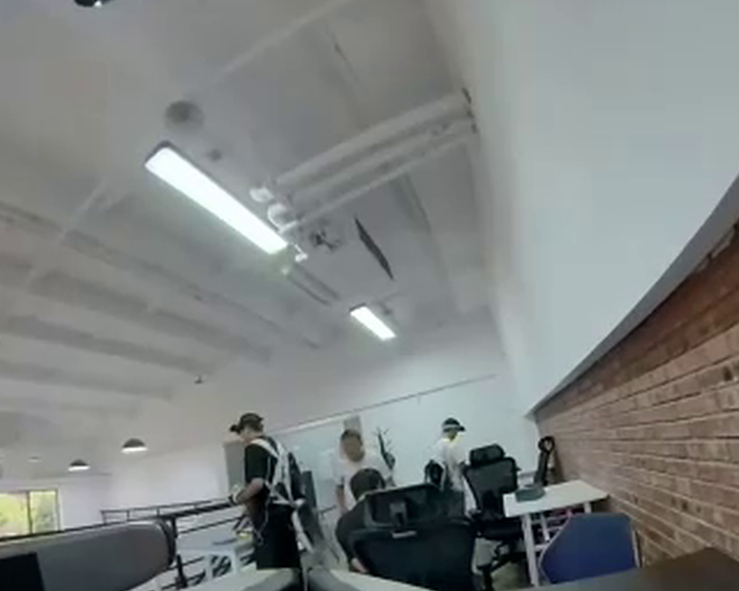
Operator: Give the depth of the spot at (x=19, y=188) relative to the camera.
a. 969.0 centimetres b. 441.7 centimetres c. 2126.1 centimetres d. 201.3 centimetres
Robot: d. 201.3 centimetres
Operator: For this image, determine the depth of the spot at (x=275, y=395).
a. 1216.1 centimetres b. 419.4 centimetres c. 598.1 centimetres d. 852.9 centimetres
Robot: c. 598.1 centimetres
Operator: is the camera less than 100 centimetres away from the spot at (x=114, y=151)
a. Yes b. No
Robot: b. No
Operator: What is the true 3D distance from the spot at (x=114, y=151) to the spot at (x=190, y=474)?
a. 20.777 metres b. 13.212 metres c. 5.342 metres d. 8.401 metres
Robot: c. 5.342 metres
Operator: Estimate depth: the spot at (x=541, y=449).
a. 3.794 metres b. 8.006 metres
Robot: a. 3.794 metres
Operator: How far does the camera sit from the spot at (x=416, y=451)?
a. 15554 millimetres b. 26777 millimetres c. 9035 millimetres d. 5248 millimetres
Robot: d. 5248 millimetres
